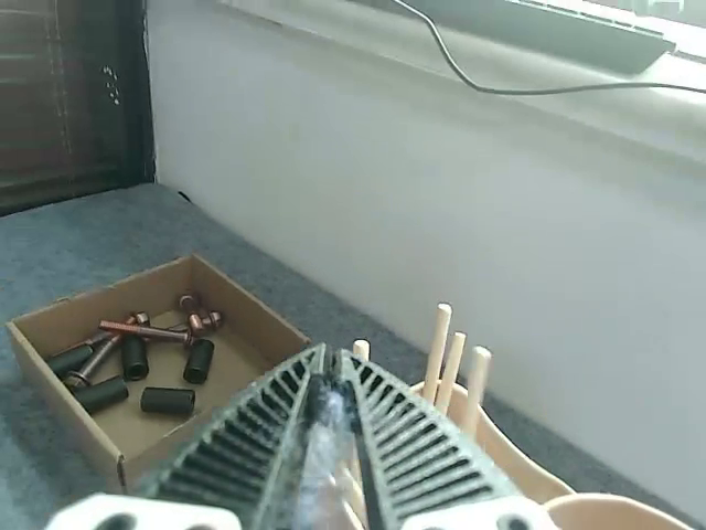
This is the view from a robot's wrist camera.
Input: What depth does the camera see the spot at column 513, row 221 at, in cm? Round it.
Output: Estimated at 38 centimetres.
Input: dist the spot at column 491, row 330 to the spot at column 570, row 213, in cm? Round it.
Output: I'd say 12 centimetres.
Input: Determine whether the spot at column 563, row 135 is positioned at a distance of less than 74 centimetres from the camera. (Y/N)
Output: Y
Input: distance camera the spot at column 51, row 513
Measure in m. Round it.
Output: Around 0.30 metres.
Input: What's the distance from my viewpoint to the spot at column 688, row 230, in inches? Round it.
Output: 12 inches.
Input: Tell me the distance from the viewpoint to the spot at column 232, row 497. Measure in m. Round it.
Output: I'd estimate 0.08 metres.
